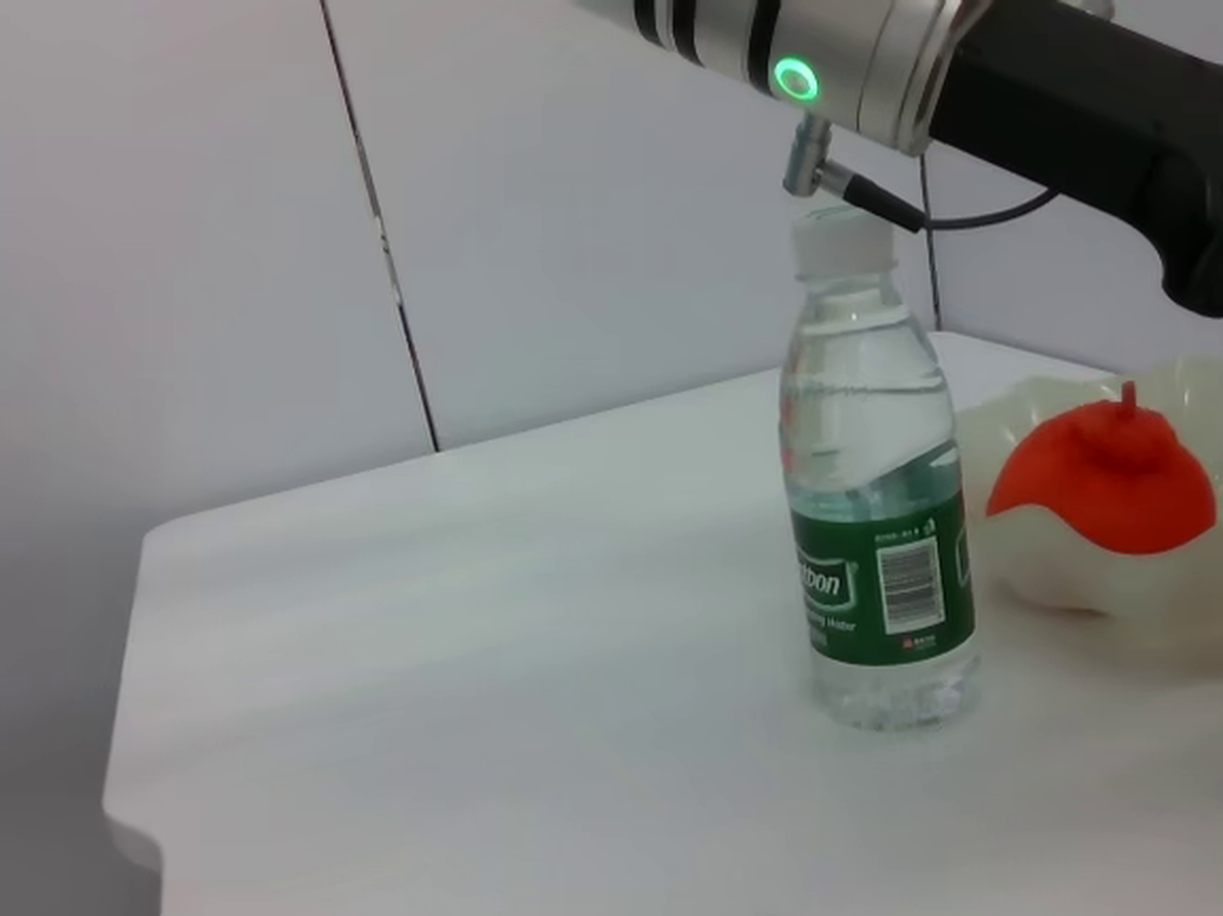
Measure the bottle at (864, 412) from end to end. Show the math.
Physical span: about 17.6 cm
Opposite edges: (840, 207), (903, 728)
Span in pixels = sqrt((903 - 840)^2 + (728 - 207)^2) = 525 px
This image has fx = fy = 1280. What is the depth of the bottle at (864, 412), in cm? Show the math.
Distance from the camera = focal length * physical span / span in pixels = 1280 * 17.6 / 525 = 42.9 cm
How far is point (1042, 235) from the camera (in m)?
0.860
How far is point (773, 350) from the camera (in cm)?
98.9
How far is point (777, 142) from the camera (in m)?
0.939
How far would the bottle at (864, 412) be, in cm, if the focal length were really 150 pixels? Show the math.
Distance from the camera = focal length * physical span / span in pixels = 150 * 17.6 / 525 = 5.0 cm
